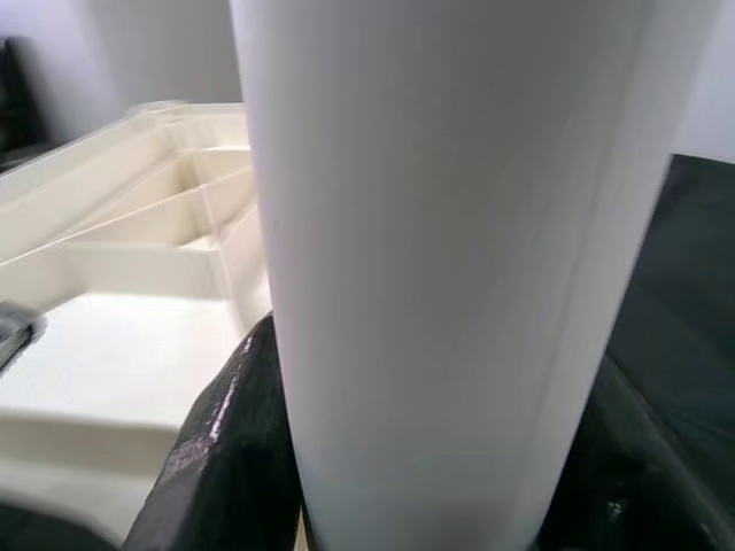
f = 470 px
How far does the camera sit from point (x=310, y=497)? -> The depth is 6.2 centimetres.
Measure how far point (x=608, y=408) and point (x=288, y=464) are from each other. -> That's roughly 4.2 centimetres.
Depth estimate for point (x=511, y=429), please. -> The camera is 5.3 centimetres from point (x=511, y=429).
